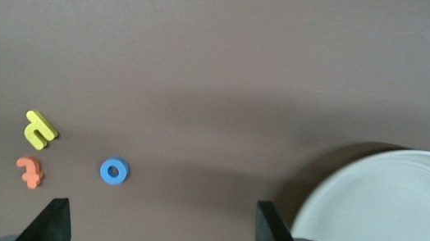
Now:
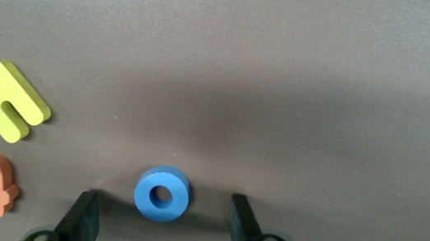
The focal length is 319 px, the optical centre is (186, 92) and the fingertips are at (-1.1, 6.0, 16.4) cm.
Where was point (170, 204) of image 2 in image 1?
[117, 175]
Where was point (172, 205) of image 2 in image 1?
[118, 175]
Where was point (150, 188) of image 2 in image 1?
[107, 168]
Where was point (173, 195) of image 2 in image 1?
[119, 170]
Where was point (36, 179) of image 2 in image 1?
[51, 167]
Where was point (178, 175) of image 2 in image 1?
[121, 160]
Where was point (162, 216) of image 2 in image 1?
[115, 181]
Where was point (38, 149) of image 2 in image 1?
[51, 152]
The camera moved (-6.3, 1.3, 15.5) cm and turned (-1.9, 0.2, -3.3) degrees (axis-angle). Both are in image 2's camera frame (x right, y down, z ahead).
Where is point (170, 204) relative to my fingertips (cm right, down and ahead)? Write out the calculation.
Same point in image 1: (117, 175)
Lens distortion: small
Corrected for the turn = (117, 175) rotated by (1.9, -0.2, 3.3) degrees = (112, 160)
Shift in x = 112 - 170 = -58 px
Pixels from centre = 112 - 186 = -74 px
Depth = (focal length * move right - pixels from centre * move ahead) / shift = (319 * (-6.3) - (-74) * 15.5) / (-58) = (-2009.7 - (-1147)) / (-58) = -862.7 / (-58) = 14.9 cm
Right of the camera = (x - centre x) * depth / focal length = (170 - 186) * 14.9 / 319 = -0.7 cm
Down from the camera = (y - centre y) * depth / focal length = (204 - 92) * 14.9 / 319 = 5.2 cm
Offset = (right, down, depth) - fingertips = (-0.7, 5.2, 14.9) - (-1.1, 6.0, 16.4) = (0.4, -0.8, -1.5) cm
Would the fingertips close on that exact spot? yes
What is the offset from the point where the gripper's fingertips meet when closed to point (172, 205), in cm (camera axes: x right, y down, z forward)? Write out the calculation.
Same point in image 1: (118, 175)
Lens distortion: small
Corrected for the turn = (118, 175) rotated by (1.9, -0.2, 3.3) degrees = (113, 160)
Shift in x = 113 - 172 = -59 px
Pixels from centre = 113 - 186 = -73 px
Depth = (focal length * move right - pixels from centre * move ahead) / shift = (319 * (-6.3) - (-73) * 15.5) / (-59) = (-2009.7 - (-1131.5)) / (-59) = -878.2 / (-59) = 14.9 cm
Right of the camera = (x - centre x) * depth / focal length = (172 - 186) * 14.9 / 319 = -0.7 cm
Down from the camera = (y - centre y) * depth / focal length = (205 - 92) * 14.9 / 319 = 5.3 cm
Offset = (right, down, depth) - fingertips = (-0.7, 5.3, 14.9) - (-1.1, 6.0, 16.4) = (0.4, -0.7, -1.5) cm
Would the fingertips close on that exact spot? yes
